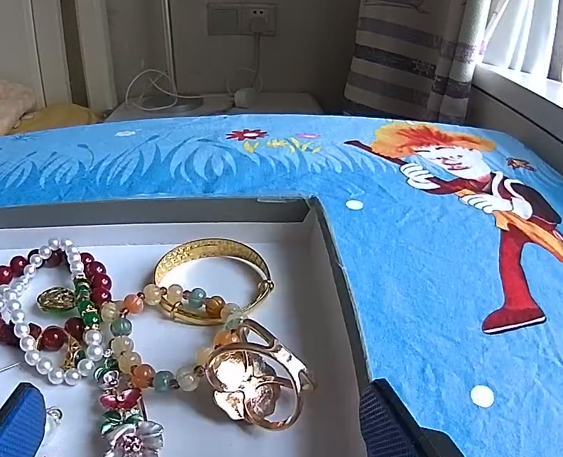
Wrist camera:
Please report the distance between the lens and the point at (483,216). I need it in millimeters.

315 millimeters.

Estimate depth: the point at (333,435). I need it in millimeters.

155 millimeters.

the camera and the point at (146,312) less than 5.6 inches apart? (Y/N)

N.

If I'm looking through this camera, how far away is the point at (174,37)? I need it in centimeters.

104.0 centimeters.

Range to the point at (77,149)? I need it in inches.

15.6 inches.

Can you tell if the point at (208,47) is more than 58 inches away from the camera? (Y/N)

N.

